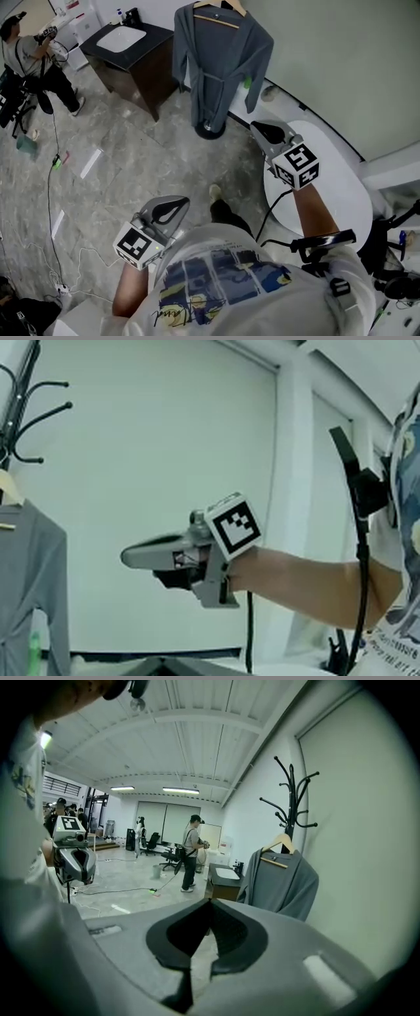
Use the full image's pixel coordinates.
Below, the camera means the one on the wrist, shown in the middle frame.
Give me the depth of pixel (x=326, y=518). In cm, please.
179.4 cm

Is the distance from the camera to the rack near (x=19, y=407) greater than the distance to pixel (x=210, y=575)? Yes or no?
yes

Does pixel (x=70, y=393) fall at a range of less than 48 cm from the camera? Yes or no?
no

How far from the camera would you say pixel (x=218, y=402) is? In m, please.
1.386 m

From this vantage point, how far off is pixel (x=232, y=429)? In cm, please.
141.7 cm

